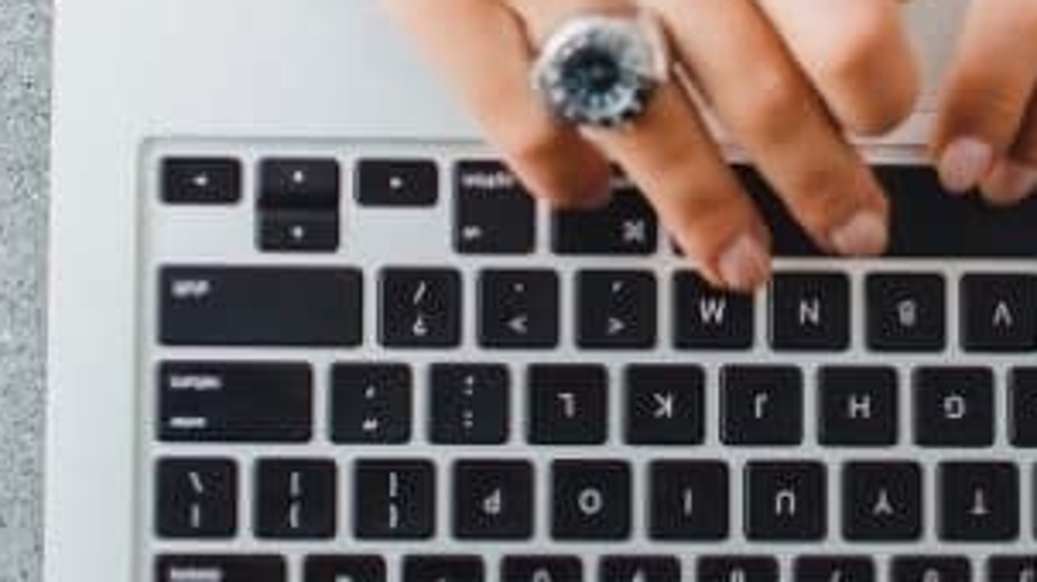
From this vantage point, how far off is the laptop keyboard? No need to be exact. ~0.62 metres
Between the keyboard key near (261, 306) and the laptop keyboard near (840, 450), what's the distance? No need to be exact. ~0.12 metres
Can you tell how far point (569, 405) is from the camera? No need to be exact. ~0.61 metres
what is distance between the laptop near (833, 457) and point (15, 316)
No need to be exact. ~0.17 metres
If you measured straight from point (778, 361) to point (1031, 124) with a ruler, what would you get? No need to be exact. ~0.07 metres
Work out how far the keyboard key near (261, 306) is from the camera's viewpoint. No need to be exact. ~0.61 metres
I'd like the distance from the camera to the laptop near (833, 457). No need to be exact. ~0.62 metres
